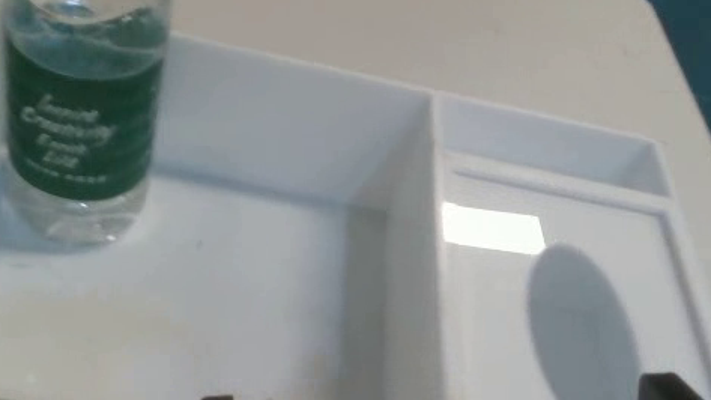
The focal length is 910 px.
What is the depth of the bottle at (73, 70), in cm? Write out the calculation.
True size ≈ 5.7 cm
Endpoints: (6, 70), (161, 70)
Size in pixels = 161 − 6 = 155 px
Depth = focal length × true size ÷ size in pixels = 910 × 5.7 ÷ 155 = 33.5 cm
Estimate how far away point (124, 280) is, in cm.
39.4
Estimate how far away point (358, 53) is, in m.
0.556
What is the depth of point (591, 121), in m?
0.556
